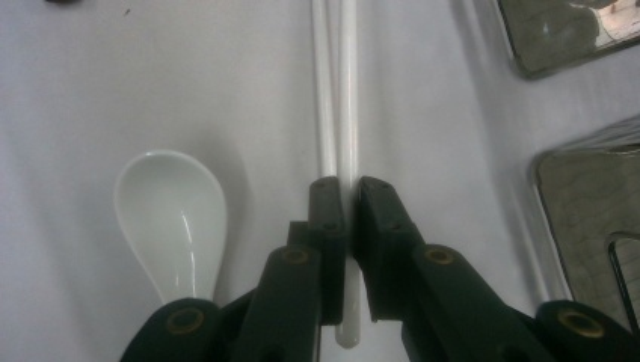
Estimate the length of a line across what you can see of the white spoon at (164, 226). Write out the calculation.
Physical size ≈ 4.0 cm
Edge pixels: (123, 229), (225, 222)
Size in pixels = √((225 − 123)² + (229 − 222)²) = 102 px
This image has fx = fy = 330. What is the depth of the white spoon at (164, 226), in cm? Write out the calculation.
Depth = focal length × physical size / size in pixels = 330 × 4.0 / 102 = 12.9 cm
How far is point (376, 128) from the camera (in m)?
0.155
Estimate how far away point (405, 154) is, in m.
0.157
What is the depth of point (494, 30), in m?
0.160
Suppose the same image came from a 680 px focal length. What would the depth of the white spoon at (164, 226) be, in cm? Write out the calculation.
Depth = focal length × physical size / size in pixels = 680 × 4.0 / 102 = 26.7 cm
